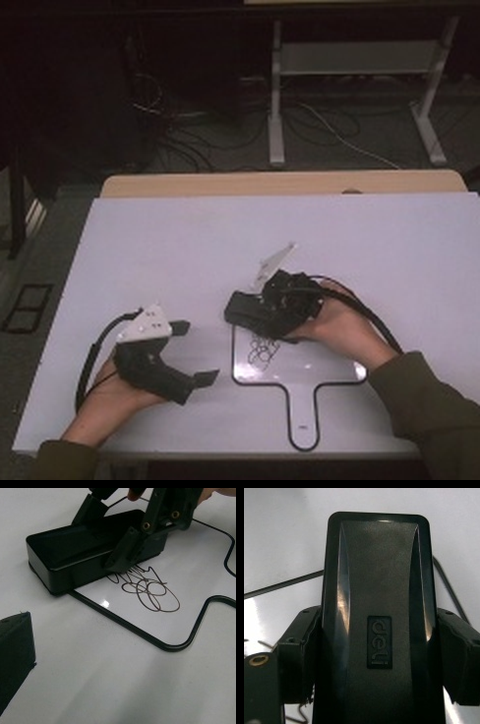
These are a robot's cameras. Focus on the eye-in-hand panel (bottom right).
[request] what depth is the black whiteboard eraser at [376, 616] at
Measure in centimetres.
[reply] 7.9 cm
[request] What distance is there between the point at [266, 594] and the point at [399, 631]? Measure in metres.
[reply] 0.084 m
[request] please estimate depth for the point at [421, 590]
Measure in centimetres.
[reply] 8.4 cm
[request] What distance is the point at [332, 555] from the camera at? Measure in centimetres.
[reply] 8.6 cm
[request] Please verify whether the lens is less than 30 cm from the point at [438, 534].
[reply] yes
